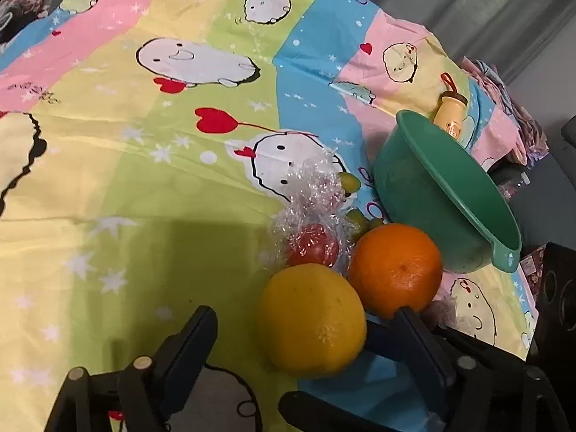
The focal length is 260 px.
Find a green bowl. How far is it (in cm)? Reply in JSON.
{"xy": [431, 185], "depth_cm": 19.1}
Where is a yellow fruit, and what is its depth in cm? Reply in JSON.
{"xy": [311, 316], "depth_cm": 10.6}
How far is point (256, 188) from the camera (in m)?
0.184
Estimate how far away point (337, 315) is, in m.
0.110
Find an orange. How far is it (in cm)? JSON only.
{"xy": [396, 264], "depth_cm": 14.9}
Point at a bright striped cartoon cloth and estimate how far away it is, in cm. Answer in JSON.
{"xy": [138, 132], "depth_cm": 15.3}
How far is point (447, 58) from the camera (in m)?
0.455
